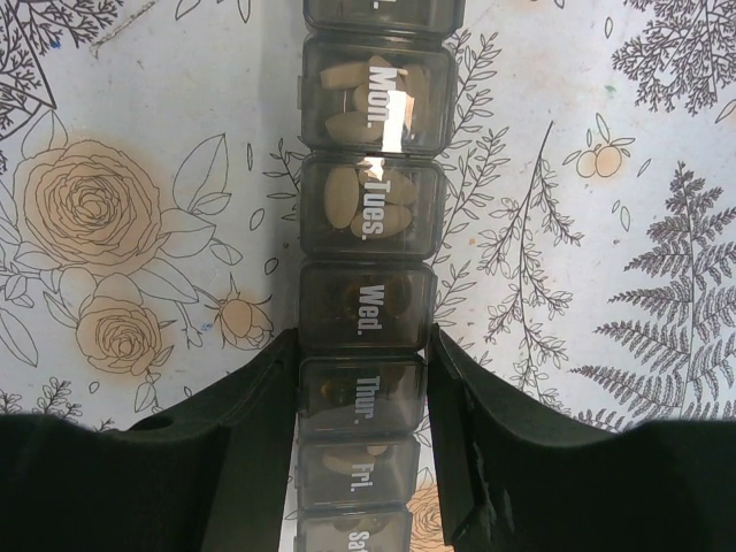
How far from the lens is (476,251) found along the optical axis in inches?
6.05

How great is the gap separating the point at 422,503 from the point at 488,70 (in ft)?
0.527

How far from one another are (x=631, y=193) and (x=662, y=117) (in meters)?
0.026

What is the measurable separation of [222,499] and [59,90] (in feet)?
0.391

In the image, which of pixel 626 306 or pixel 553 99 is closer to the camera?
pixel 553 99

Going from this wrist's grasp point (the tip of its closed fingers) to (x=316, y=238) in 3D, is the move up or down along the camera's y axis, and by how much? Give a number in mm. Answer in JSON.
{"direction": "up", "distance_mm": 31}

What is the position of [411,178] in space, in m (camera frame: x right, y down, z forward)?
(0.011, -0.027, 0.121)

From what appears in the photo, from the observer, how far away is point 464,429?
0.285 feet

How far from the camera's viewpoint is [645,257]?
0.164 metres

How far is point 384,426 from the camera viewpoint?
140 mm

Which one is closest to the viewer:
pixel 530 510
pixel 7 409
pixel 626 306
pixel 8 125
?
pixel 530 510

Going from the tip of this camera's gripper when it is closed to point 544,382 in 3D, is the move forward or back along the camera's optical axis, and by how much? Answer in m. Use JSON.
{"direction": "forward", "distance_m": 0.024}

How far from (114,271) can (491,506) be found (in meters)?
0.125

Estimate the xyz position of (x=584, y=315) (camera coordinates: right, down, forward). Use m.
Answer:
(0.080, 0.013, 0.167)

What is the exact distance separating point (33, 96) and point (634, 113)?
7.14 inches

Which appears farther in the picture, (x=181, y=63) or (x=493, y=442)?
(x=181, y=63)

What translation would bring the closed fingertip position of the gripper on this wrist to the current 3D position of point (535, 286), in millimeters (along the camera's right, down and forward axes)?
(61, -17, 11)

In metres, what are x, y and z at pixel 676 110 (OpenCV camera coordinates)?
(0.103, -0.057, 0.150)

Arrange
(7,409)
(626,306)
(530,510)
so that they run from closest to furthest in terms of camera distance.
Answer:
1. (530,510)
2. (7,409)
3. (626,306)

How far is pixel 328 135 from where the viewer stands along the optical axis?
0.115 metres

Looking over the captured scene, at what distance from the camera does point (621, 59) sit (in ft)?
0.466

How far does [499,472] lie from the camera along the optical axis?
6.4cm

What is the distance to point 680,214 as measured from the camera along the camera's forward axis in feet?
0.528

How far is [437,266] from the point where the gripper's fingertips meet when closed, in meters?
0.035

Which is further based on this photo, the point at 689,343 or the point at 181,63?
the point at 689,343

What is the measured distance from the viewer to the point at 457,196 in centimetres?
14.7

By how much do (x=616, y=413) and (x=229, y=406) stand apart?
0.164 m
